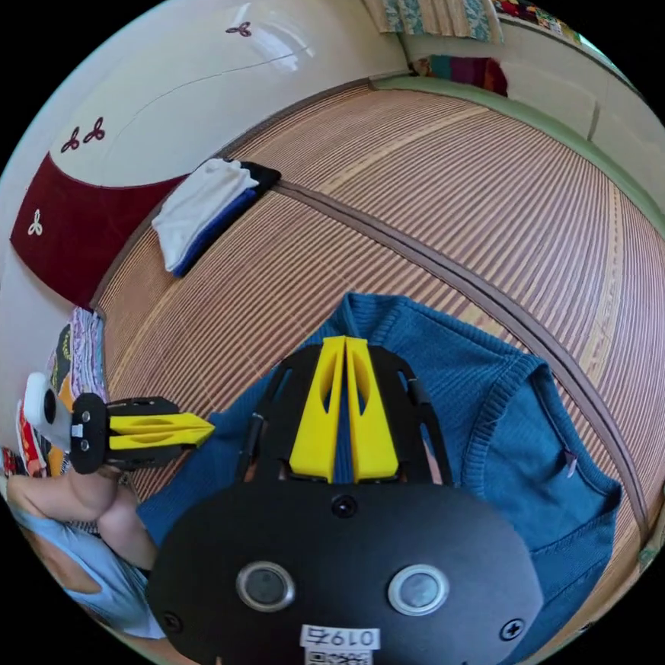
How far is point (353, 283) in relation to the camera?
0.292 m

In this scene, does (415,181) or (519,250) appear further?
(415,181)

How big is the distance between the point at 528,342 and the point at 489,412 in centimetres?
11.3

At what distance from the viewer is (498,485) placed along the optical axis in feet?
0.477

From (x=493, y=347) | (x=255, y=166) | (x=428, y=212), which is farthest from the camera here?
(x=255, y=166)

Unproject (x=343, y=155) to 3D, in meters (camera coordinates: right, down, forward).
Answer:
(0.019, -0.427, 0.418)

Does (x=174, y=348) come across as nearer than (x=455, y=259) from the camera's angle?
No

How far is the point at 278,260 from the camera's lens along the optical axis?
0.355 meters

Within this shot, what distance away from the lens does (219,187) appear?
435 mm

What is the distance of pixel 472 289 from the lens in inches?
9.34

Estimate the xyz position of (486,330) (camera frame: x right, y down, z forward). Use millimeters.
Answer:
(183, -3, 215)

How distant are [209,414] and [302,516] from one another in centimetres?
31.8

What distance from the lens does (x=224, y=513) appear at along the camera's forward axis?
0.131ft

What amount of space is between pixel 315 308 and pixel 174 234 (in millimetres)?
495

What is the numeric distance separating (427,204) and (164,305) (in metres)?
0.604

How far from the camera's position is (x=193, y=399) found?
0.311 metres

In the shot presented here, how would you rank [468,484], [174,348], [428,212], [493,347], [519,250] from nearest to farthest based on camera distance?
[468,484], [493,347], [519,250], [428,212], [174,348]

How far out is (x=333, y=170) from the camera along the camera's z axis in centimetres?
40.5

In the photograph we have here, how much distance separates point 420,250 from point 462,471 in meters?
0.282

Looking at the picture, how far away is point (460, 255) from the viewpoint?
257mm

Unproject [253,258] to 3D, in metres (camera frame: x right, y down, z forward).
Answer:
(-0.150, -0.139, 0.377)

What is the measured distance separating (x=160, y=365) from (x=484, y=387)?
554mm
